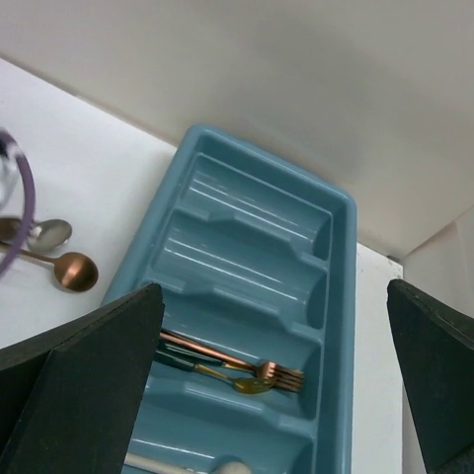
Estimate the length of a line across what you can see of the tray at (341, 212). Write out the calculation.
Physical size ≈ 31.0 cm
Edges: (105, 296), (354, 303)
Apparent size = √((354 - 105)² + (303 - 296)²) = 249 px
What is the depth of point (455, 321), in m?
0.099
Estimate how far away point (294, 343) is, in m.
0.526
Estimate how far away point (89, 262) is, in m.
0.489
